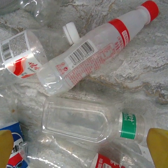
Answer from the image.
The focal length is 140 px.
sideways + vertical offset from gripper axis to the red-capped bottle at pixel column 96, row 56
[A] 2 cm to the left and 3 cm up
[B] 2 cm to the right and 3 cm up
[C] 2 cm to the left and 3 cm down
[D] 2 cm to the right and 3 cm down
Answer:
B
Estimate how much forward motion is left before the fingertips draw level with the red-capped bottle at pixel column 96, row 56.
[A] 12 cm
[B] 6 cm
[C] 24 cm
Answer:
A
